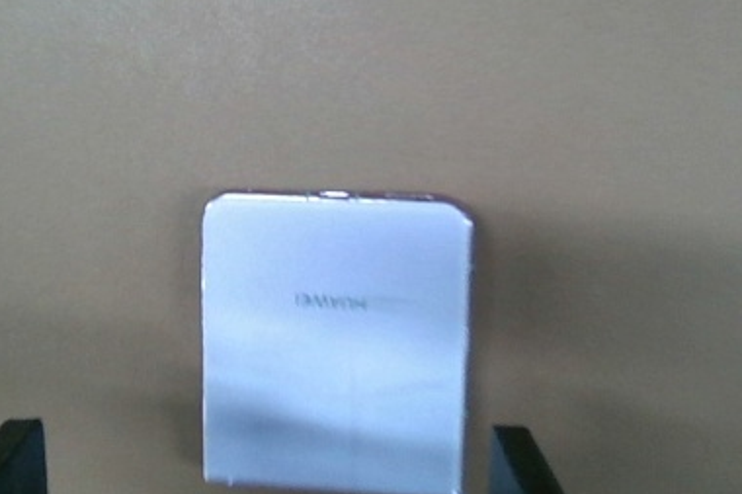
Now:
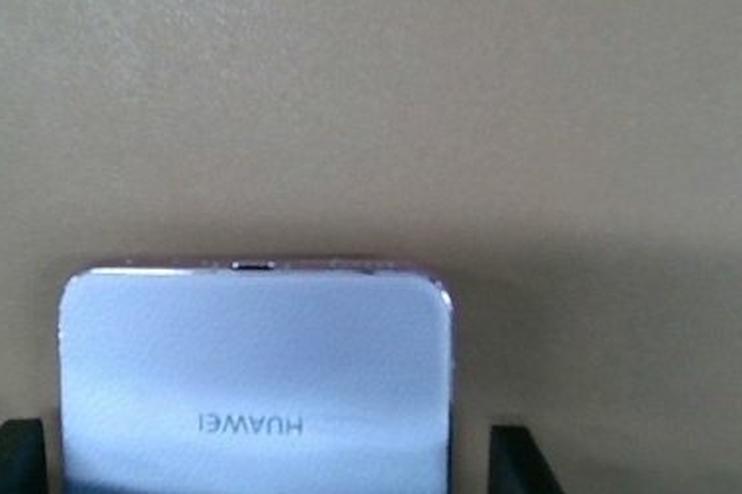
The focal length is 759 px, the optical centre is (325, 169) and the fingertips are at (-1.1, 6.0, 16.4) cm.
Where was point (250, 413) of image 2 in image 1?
[330, 296]
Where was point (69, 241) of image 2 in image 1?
[204, 176]
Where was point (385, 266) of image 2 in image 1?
[427, 198]
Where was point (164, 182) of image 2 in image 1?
[272, 137]
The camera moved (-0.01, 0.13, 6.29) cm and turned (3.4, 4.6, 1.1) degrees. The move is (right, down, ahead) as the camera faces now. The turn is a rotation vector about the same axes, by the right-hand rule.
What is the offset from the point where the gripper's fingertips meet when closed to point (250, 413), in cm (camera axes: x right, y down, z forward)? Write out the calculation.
Match in image 1: (330, 296)
Lens distortion: small
Without the rotation = (330, 296) rotated by (-3.4, -4.6, -1.1) degrees = (272, 344)
Parallax in y = 344 - 413 = -69 px
Pixels from centre = 344 - 169 = 175 px
Depth = (focal length × move down - pixels from centre × move ahead) / parallax = (759 × 0.13 - 175 × 6.29) / (-69) = (98.67 - 1100.75) / (-69) = -1002.08 / (-69) = 14.5 cm
Right of the camera = (x - centre x) × depth / focal length = (250 - 325) × 14.5 / 759 = -1.4 cm
Down from the camera = (y - centre y) × depth / focal length = (413 - 169) × 14.5 / 759 = 4.7 cm
From the fingertips = (right, down, depth) - fingertips = (-1.4, 4.7, 14.5) - (-1.1, 6.0, 16.4) = (-0.3, -1.3, -1.9) cm
Would the fingertips close on that exact spot? maybe
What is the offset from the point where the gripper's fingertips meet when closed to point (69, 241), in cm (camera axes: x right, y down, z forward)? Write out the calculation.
Match in image 1: (204, 176)
Lens distortion: small
Without the rotation = (204, 176) rotated by (-3.4, -4.6, -1.1) degrees = (141, 225)
Parallax in x = 141 - 69 = 72 px
Pixels from centre = 141 - 325 = -184 px
Depth = (focal length × move right - pixels from centre × move ahead) / parallax = (759 × (-0.01) - (-184) × 6.29) / 72 = (-7.59 - (-1157.36)) / 72 = 1149.77 / 72 = 16.0 cm
Right of the camera = (x - centre x) × depth / focal length = (69 - 325) × 16.0 / 759 = -5.4 cm
Down from the camera = (y - centre y) × depth / focal length = (241 - 169) × 16.0 / 759 = 1.5 cm
From the fingertips = (right, down, depth) - fingertips = (-5.4, 1.5, 16.0) - (-1.1, 6.0, 16.4) = (-4.3, -4.5, -0.4) cm
Would the fingertips close on that exact spot? no
